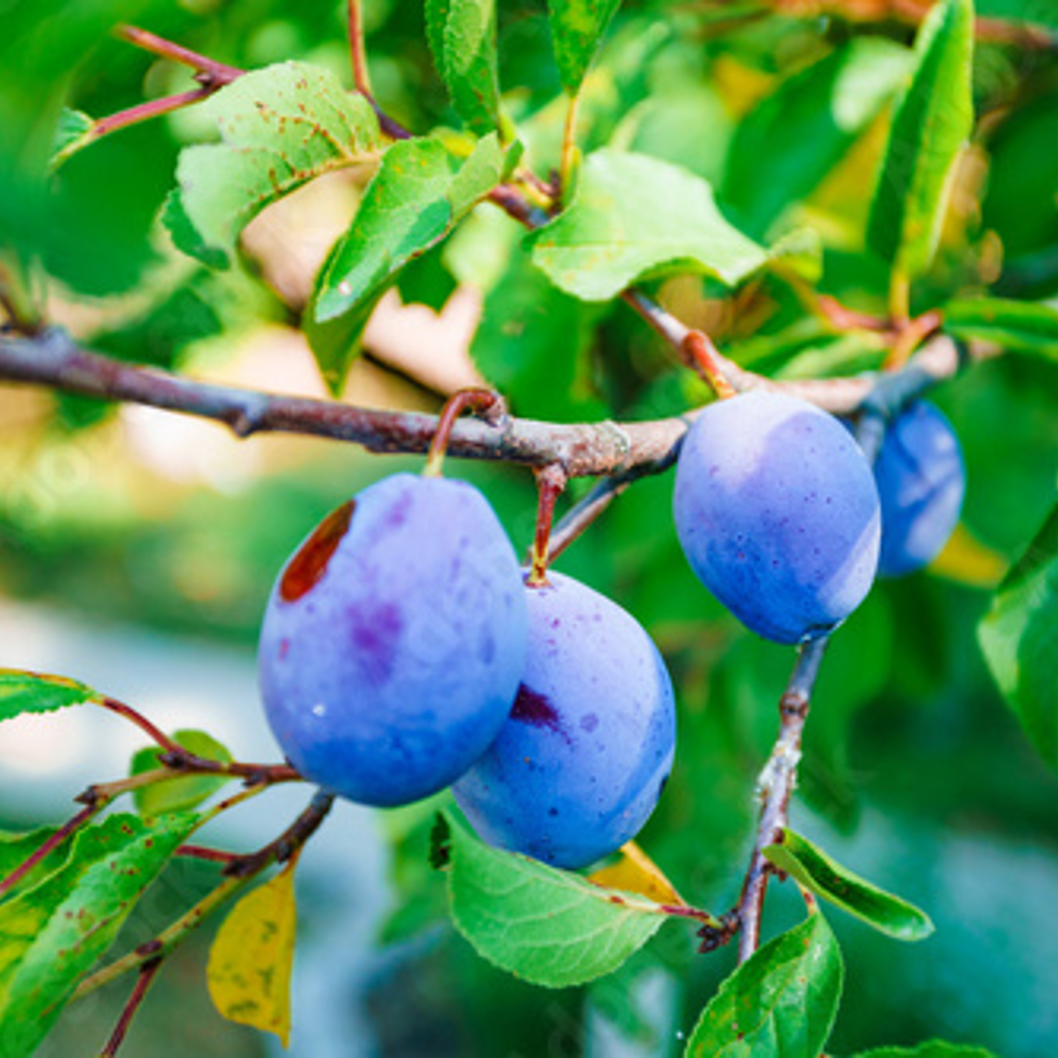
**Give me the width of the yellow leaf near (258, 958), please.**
13 millimetres

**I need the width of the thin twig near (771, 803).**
4 millimetres

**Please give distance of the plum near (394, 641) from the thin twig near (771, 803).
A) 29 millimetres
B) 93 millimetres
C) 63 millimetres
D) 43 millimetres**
C)

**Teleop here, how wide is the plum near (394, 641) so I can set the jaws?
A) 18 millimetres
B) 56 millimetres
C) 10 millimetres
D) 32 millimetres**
D)

